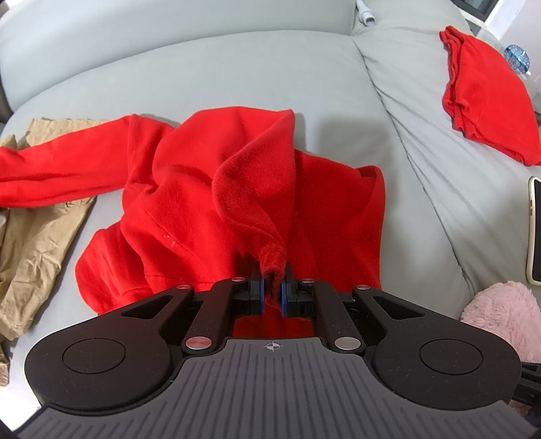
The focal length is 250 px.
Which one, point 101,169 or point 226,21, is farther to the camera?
point 226,21

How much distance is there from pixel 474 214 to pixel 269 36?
0.471m

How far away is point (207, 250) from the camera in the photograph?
16.9 cm

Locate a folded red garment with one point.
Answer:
(487,98)

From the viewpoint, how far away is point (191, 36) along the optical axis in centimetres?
37.7

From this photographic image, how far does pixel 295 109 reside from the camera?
1.126 ft

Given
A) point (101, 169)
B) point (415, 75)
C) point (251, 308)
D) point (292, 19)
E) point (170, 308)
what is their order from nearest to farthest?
point (170, 308) → point (251, 308) → point (101, 169) → point (415, 75) → point (292, 19)

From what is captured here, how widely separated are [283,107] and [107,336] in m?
0.347

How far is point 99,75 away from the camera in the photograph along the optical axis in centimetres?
35.7

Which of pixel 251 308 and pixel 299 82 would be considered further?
pixel 299 82

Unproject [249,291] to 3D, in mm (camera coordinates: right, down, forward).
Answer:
(-12, 33, 102)

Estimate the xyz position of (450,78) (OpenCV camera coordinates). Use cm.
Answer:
(27.0, -21.1, 28.6)

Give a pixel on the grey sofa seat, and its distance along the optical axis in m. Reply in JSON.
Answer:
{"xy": [203, 74], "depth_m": 0.361}

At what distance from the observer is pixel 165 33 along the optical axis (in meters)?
0.356

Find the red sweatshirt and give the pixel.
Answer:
(210,176)

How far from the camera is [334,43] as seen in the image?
1.376 ft

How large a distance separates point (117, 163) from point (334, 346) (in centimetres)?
32.5

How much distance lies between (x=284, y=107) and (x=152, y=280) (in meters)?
0.288

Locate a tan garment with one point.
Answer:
[37,236]

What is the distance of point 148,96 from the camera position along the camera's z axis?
33.6cm

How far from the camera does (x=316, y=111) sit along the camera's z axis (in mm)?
346
